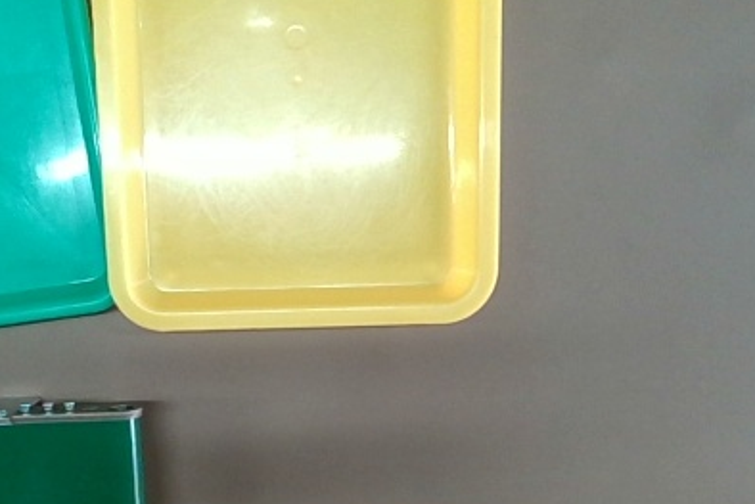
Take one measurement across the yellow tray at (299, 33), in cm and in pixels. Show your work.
True size ~ 26.2 cm
Edges: (100, 105), (499, 105)
Size in the image = 499 - 100 = 399 px
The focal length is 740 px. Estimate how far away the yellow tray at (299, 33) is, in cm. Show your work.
Depth = focal length * true size / size in the image = 740 * 26.2 / 399 = 48.6 cm
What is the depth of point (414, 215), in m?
0.523
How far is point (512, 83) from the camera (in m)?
0.509
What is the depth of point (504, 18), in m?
0.503
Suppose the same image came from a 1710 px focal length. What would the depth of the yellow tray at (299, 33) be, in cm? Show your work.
Depth = focal length * true size / size in the image = 1710 * 26.2 / 399 = 112.3 cm
